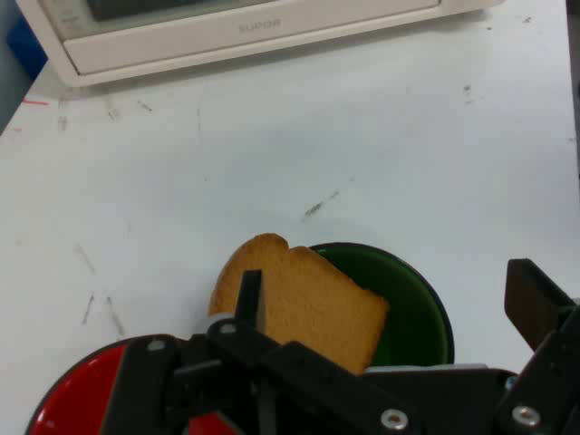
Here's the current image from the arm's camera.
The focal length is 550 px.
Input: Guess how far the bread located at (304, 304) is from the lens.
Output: Somewhere near 16.1 inches.
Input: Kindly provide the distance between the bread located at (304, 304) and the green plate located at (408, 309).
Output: Just about 3.3 inches.
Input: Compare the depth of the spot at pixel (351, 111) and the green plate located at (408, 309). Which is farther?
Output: The spot at pixel (351, 111) sits farther back.
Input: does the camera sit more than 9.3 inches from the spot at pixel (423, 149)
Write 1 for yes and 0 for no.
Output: 1
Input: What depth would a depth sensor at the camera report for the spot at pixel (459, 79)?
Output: It's about 23.7 inches away.
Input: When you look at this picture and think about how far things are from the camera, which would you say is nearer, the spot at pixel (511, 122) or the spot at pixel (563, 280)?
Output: That's the spot at pixel (563, 280).
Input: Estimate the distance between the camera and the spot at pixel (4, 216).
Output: It's about 21.8 inches away.
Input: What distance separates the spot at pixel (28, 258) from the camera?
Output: 20.6 inches or so.
